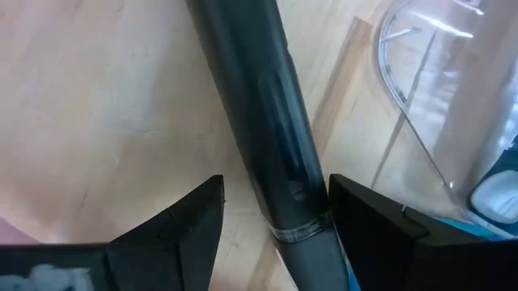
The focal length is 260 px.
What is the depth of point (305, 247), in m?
0.111
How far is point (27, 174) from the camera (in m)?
0.105
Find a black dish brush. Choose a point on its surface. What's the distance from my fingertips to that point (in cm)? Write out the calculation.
Where the fingertips would meet: pixel (283, 189), depth ≈ 10.9 cm
Black dish brush: pixel (275, 162), depth ≈ 10.2 cm
Forward = object depth − fingertip depth = 10.2 − 10.9 = -0.7 cm
Right of the fingertips ≈ -0.4 cm
Down from the fingertips ≈ -1.2 cm
Total distance = √(forward² + right² + down²) = √((-0.7)² + (-0.4)² + (-1.2)²) = 1.4 cm
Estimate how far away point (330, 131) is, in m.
0.126
